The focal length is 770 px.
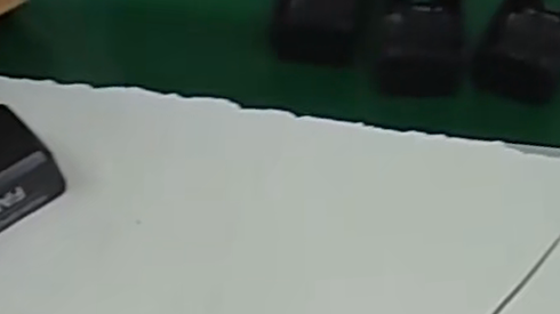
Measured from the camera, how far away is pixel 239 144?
1.133 feet

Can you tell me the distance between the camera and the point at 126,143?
1.163ft

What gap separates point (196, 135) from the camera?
1.157 feet

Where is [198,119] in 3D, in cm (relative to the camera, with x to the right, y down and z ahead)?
(-3.7, -1.7, 35.8)

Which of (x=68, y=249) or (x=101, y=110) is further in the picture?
(x=101, y=110)

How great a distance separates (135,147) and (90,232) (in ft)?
0.15

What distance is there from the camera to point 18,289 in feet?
1.03

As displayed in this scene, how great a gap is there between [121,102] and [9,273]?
3.72 inches

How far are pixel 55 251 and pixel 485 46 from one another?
231 millimetres

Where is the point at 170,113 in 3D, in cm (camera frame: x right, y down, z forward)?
(-4.9, -2.0, 36.2)

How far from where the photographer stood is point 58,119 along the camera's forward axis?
0.36 metres

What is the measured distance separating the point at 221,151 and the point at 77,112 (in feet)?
0.23

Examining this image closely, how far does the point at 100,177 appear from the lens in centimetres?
34.4

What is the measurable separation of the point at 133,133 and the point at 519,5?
229 mm

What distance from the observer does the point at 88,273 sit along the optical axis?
318mm

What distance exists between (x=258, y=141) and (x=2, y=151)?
0.10 m

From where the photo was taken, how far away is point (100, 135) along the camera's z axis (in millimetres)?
357

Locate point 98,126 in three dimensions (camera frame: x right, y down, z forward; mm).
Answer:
(-81, -14, 360)

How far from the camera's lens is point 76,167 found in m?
0.35
